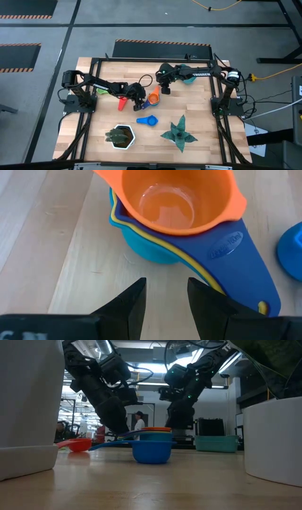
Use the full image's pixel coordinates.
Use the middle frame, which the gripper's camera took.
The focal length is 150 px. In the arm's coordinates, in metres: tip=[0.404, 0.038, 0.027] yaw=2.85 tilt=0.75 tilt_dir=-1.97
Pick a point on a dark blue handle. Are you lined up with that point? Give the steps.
Dark blue handle: pixel (236, 260)
Where the gripper would land if lowered vertically: (161, 290)
Offset right in the picture ≈ 0.034 m
Offset up in the picture ≈ 0.006 m
Picture right, in the arm's axes = (cos(yaw), sin(yaw)) = (cos(2.85), sin(2.85)) = (-0.958, 0.287)
Picture up, in the arm's axes = (-sin(yaw), cos(yaw)) = (-0.287, -0.958)
Move = offset right × picture right + offset up × picture up = 0.034 × (-0.958, 0.287) + 0.006 × (-0.287, -0.958) = (-0.034, 0.004) m
Target = tip + move = (0.404, 0.038) + (-0.034, 0.004) = (0.370, 0.042) m
Distance to move = √((-0.034)² + 0.004²) = 0.034 m
Lined up (within 0.02 m)? 0.034 ≥ 0.02, so no
